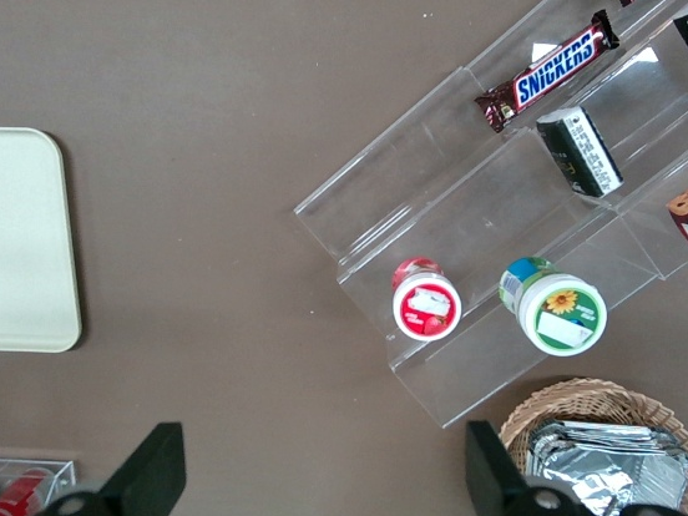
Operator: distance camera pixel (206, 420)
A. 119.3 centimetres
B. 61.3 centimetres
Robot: B.
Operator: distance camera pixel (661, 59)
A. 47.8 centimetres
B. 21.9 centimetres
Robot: A.
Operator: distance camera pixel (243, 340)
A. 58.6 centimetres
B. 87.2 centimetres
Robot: A.
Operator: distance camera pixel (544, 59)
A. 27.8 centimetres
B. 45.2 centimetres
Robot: B.
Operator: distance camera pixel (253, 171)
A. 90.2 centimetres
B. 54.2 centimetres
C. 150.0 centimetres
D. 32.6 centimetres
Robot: B.
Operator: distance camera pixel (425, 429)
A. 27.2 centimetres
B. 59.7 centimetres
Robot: B.
